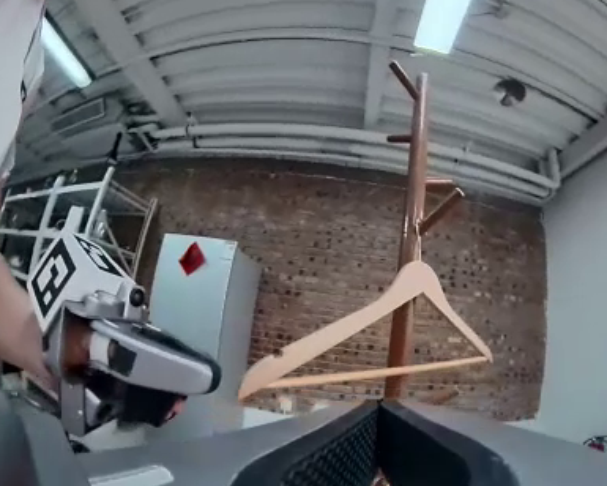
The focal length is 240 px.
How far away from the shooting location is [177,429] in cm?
117.1

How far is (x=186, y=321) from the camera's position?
136.3 cm

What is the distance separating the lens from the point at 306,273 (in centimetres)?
194.2

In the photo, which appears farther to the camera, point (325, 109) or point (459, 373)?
point (325, 109)

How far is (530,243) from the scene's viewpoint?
159.3 cm

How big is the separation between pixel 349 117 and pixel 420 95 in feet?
6.088

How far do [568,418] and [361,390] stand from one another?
177.5cm

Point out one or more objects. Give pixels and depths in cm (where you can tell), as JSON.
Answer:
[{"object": "dark brown coat stand", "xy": [412, 186], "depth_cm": 36.7}, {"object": "light wooden clothes hanger", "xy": [330, 330]}]

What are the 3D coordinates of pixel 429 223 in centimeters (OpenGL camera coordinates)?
(18.2, 3.4, -31.7)

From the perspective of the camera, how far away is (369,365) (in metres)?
1.620

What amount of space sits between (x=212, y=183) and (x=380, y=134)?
1.621m

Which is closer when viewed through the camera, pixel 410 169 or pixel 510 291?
pixel 410 169

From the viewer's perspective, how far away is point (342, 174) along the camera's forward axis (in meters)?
2.176

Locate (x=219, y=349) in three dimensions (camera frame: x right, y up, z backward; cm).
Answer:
(-50.3, -58.2, -131.0)

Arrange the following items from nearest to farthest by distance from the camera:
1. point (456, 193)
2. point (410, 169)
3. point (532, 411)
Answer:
point (456, 193) → point (410, 169) → point (532, 411)

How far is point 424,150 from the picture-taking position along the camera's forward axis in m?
0.392

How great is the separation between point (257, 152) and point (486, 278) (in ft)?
7.771

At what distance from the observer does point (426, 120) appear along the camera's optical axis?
1.361 feet
